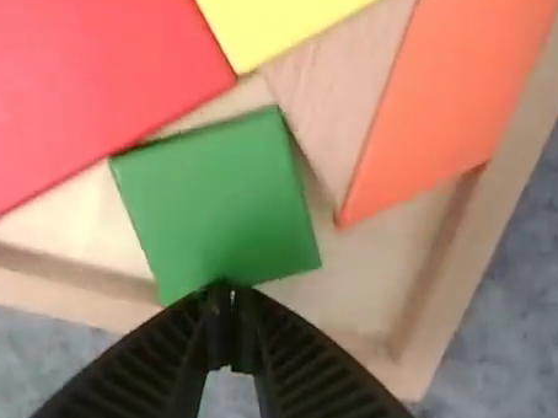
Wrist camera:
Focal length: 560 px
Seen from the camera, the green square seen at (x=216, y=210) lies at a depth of 4.6 inches.
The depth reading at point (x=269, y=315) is 4.5 inches.
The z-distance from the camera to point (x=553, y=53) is 4.3 inches.
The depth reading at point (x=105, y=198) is 4.8 inches.
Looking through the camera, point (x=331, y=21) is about 4.1 inches away.
